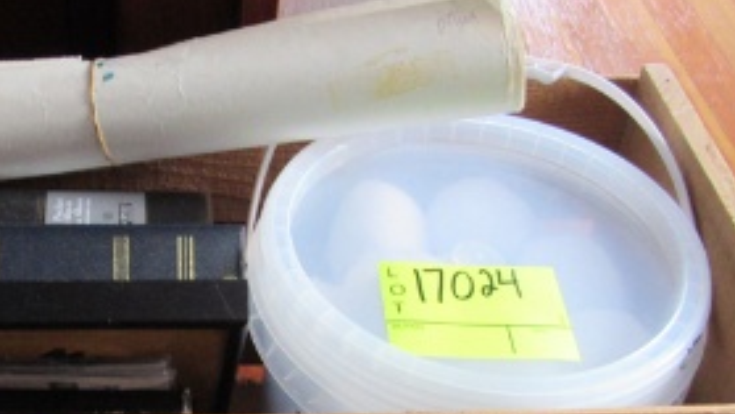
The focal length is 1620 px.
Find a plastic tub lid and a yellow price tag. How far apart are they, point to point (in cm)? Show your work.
Plastic tub lid: at (464, 228), depth ≈ 66.8 cm
Yellow price tag: at (478, 312), depth ≈ 62.2 cm
Difference in the image plane ≈ 3.6 cm
Depth difference = 66.8 − 62.2 = 4.6 cm
Straight-line distance = √(difference in the image plane² + depth difference²) = √(3.6² + 4.6²) = 5.8 cm
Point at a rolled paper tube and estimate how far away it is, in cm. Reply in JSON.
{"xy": [125, 96], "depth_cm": 65.1}
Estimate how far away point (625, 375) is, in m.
0.599
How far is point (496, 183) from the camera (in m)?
0.684
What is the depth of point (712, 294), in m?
0.646
